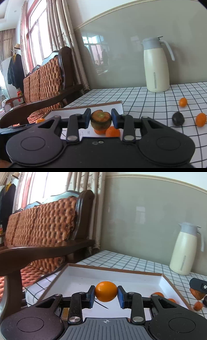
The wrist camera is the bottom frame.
[INFO] farther from viewpoint the white tray at <78, 276> vs the woven orange cushion at <38, 224>: the woven orange cushion
[INFO] more distant of the spot at pixel <145, 182> / the spot at pixel <54, 186>: the spot at pixel <54, 186>
[INFO] depth of the spot at pixel <33, 195>: 1239 mm
[INFO] range offset the spot at pixel <79, 265> behind the spot at pixel <130, 297>: 250 mm
[INFO] camera-to-spot at pixel <72, 279> distance: 330 mm
[INFO] depth reading for the spot at pixel <23, 209>: 1022 mm
